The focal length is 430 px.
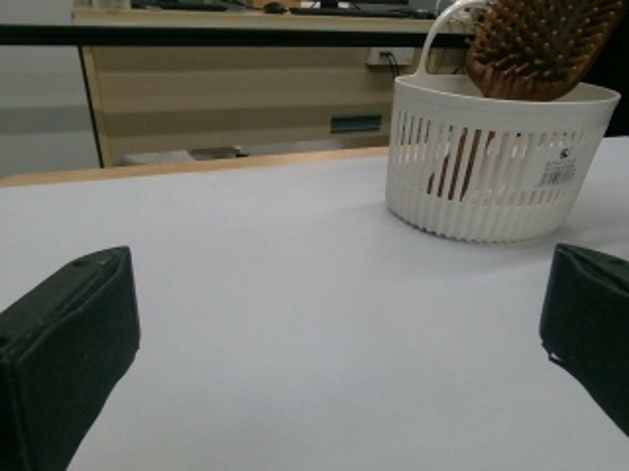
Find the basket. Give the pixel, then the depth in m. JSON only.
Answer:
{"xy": [496, 156], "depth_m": 0.277}

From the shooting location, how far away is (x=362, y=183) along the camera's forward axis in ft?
1.348

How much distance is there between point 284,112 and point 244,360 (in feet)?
4.533

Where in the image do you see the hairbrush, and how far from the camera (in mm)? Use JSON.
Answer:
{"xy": [543, 44], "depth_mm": 303}

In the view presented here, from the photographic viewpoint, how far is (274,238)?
0.998 ft

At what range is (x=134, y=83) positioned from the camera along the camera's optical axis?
124.9 cm

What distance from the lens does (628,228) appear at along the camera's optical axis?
350mm

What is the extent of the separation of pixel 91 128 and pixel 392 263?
125.2 cm

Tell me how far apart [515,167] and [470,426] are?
0.569 feet

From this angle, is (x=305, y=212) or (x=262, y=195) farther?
(x=262, y=195)

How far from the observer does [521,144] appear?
0.272m

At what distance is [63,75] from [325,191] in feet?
3.709

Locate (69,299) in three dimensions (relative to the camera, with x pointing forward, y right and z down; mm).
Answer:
(67, -40, 10)

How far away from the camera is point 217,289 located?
24.6cm

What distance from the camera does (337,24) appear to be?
136.1 cm

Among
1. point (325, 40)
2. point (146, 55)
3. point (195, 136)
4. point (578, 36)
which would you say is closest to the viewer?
point (578, 36)

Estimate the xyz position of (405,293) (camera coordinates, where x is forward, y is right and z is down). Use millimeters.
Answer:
(254, 53, 34)

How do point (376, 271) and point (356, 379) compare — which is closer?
point (356, 379)

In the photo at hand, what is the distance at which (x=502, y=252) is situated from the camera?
1.003 feet
